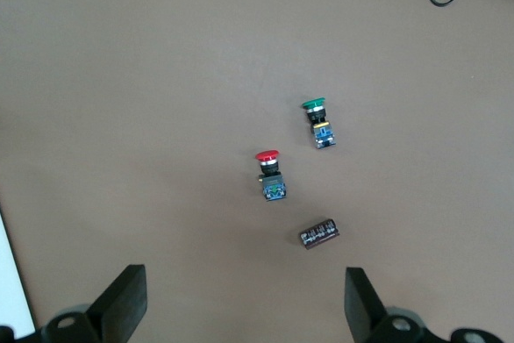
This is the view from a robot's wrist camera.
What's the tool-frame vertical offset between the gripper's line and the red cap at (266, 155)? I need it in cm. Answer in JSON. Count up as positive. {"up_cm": 1.0}
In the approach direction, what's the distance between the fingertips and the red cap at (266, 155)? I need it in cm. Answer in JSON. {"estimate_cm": 38.7}
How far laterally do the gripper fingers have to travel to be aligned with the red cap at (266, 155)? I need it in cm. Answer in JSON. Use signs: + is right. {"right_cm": 0.6}
